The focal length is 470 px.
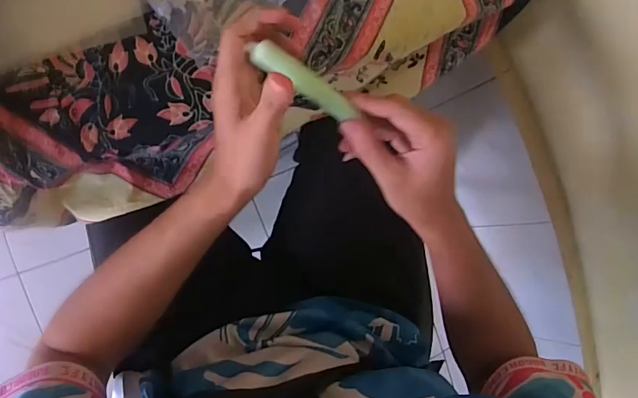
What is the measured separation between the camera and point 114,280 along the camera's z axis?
1.165 feet

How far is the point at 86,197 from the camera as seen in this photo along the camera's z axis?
50.7 cm

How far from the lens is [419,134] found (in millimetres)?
347

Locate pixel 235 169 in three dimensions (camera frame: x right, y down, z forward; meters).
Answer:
(-0.059, -0.021, 0.333)

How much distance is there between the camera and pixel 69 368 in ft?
1.097

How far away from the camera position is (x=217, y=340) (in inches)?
18.14

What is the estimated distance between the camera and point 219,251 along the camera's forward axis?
65.4 centimetres

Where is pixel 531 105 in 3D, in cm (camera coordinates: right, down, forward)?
(41.6, -15.6, 83.0)

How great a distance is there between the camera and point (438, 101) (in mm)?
1060

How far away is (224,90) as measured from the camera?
315 mm

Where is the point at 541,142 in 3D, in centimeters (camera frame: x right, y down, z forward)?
(43.7, -8.8, 84.0)

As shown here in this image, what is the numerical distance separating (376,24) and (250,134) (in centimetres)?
21.6

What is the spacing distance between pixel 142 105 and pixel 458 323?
1.214 ft

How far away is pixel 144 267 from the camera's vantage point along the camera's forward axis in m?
0.357
